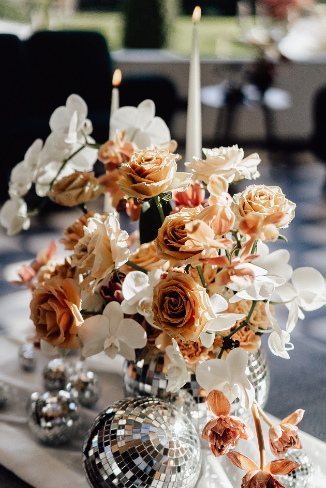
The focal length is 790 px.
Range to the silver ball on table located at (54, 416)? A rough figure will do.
102 cm.

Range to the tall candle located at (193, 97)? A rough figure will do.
103 cm.

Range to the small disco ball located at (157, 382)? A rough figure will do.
98 cm.

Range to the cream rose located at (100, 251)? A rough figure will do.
86 cm.

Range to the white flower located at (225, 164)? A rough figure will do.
91 cm.

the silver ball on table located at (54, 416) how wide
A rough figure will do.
7 cm.

